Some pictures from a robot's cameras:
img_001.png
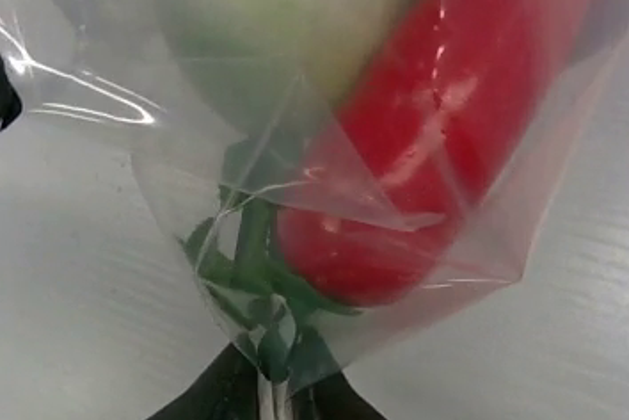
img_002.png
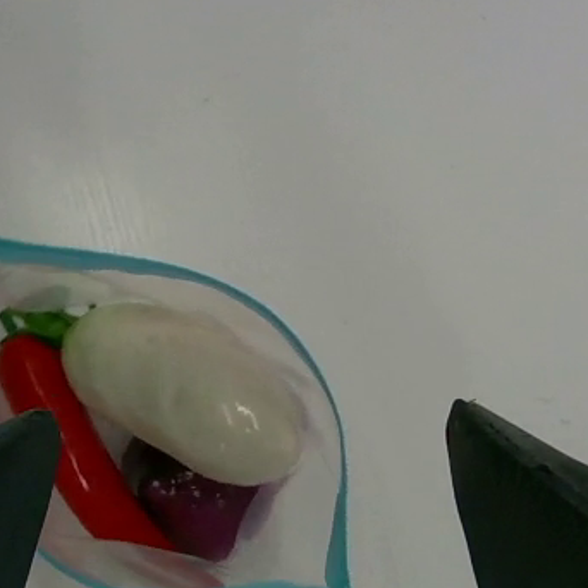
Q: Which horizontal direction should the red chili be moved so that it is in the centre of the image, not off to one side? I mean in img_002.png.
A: Right
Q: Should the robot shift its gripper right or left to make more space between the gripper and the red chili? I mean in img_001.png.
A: Left
